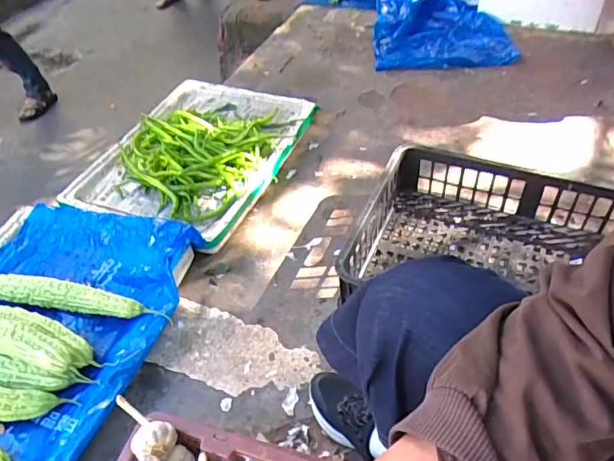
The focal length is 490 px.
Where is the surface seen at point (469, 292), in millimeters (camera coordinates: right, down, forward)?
(127, 48, 378)

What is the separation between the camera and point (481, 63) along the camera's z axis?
1.664 meters

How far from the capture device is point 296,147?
1.309 meters

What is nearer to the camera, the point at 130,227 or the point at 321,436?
the point at 321,436

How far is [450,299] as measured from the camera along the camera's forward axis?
1.232 ft

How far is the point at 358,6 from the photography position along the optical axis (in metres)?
1.998

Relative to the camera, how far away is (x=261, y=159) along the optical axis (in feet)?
3.950

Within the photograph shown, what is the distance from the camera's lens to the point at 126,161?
1201 mm

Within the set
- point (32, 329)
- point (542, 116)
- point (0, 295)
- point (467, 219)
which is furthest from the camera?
point (542, 116)

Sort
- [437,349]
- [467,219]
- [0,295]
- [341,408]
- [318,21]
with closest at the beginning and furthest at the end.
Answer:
[437,349]
[341,408]
[0,295]
[467,219]
[318,21]

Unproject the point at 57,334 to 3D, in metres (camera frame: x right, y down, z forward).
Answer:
(-0.441, 0.183, 0.857)

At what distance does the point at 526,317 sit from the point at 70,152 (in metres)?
2.517

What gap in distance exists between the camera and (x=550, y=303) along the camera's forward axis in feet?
1.014

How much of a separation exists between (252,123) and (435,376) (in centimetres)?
102.6

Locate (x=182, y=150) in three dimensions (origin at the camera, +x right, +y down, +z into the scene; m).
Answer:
(-0.302, -0.195, 1.182)

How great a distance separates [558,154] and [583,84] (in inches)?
13.07

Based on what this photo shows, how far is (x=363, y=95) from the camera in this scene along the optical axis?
4.834 ft

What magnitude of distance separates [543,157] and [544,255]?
439mm

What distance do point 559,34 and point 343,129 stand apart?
98.4 cm

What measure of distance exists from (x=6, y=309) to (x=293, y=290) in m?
0.538

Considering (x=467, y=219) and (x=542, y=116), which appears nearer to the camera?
(x=467, y=219)

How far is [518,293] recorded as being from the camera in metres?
0.378

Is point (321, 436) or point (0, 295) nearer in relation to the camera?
point (321, 436)
